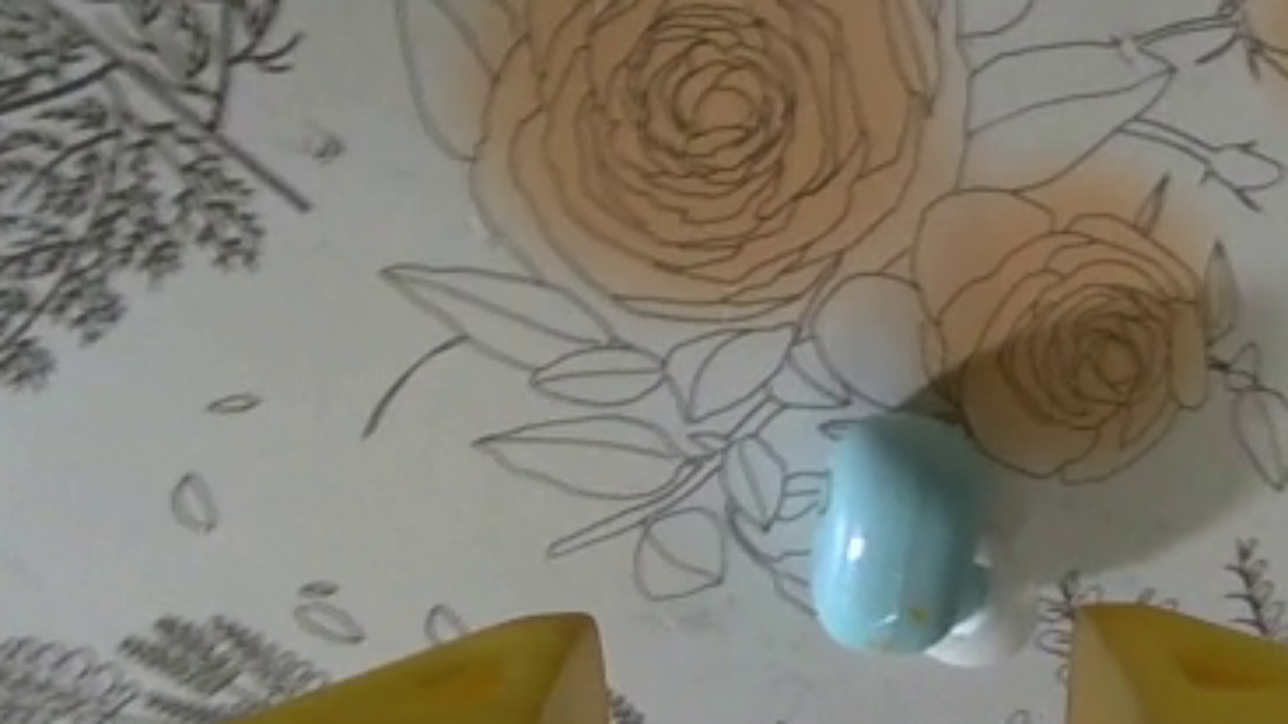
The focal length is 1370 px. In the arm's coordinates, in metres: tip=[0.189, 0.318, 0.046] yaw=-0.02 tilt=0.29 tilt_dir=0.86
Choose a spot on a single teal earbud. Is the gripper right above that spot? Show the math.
Single teal earbud: pixel (894, 533)
Spot straight below the gripper: (767, 474)
Offset right in the picture ≈ 0.008 m
Offset up in the picture ≈ -0.001 m
Picture right, in the arm's axes = (cos(yaw), sin(yaw)) = (cos(-0.02), sin(-0.02)) = (1.000, -0.020)
Picture up, in the arm's axes = (-sin(yaw), cos(yaw)) = (0.020, 1.000)
Move = offset right × picture right + offset up × picture up = 0.008 × (1.000, -0.020) + (-0.001) × (0.020, 1.000) = (0.008, -0.001) m
New position = tip + move = (0.189, 0.318) + (0.008, -0.001) = (0.197, 0.317) m
Length of the move = √(0.008² + (-0.001)²) = 0.008 m
Lined up (within 0.02 m)? 0.008 < 0.02, so yes
